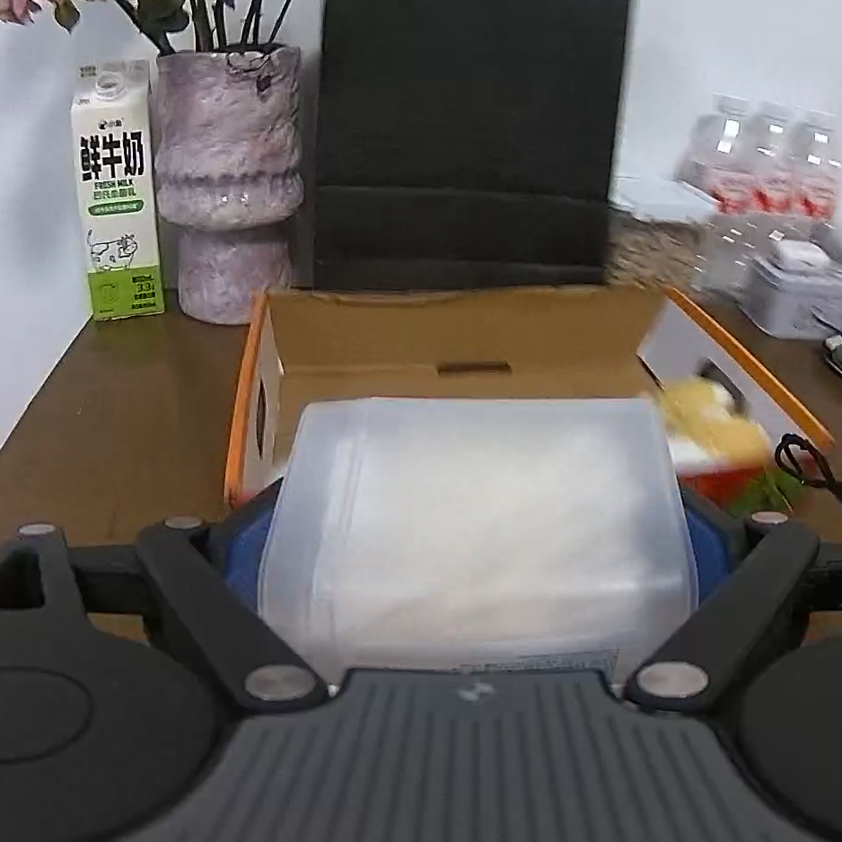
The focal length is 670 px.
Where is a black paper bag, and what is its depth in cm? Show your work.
Position in the image: (472, 126)
Edges: (314, 115), (617, 139)
Size in pixels = √((617 − 314)² + (139 − 115)²) = 304 px
True size ≈ 24.5 cm
Distance from the camera = focal length × true size ÷ size in pixels = 670 × 24.5 ÷ 304 = 54.0 cm
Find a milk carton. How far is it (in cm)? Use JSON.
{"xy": [119, 188], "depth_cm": 50.3}
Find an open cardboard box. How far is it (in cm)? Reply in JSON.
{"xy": [459, 341], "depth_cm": 50.9}
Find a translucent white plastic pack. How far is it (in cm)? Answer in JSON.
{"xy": [477, 521], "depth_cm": 11.7}
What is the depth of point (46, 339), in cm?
64.1
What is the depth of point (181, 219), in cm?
49.8
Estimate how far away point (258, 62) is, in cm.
45.9
